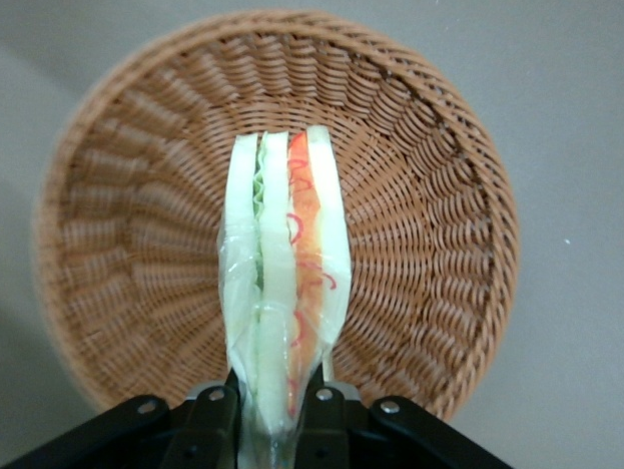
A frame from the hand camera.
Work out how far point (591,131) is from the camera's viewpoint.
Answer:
27.5 cm
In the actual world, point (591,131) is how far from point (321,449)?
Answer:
29.8 cm
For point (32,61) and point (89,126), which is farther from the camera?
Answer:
Point (32,61)
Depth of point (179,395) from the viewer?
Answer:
27.3 cm
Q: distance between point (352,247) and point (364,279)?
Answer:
2.4 cm
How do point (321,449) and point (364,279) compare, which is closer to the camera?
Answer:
Point (321,449)
